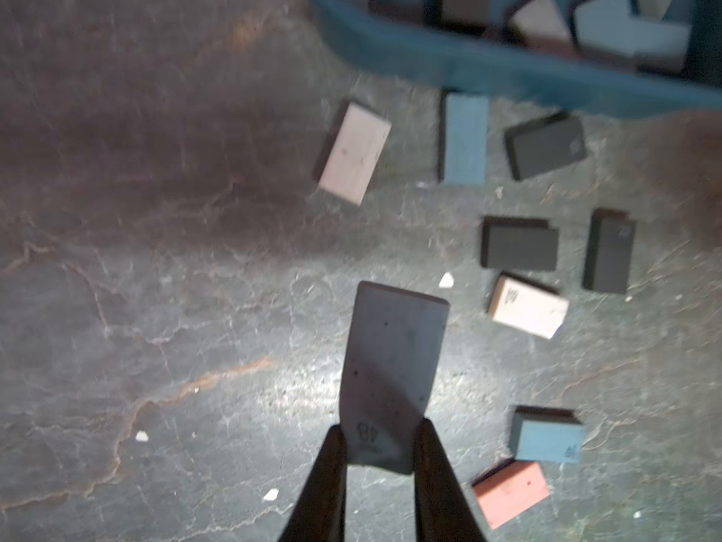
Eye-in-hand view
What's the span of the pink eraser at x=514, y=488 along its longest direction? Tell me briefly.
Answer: Approximately 44 mm.
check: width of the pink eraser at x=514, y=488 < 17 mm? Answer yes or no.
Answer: No
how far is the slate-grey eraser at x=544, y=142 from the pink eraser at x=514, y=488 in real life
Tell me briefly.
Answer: roughly 200 mm
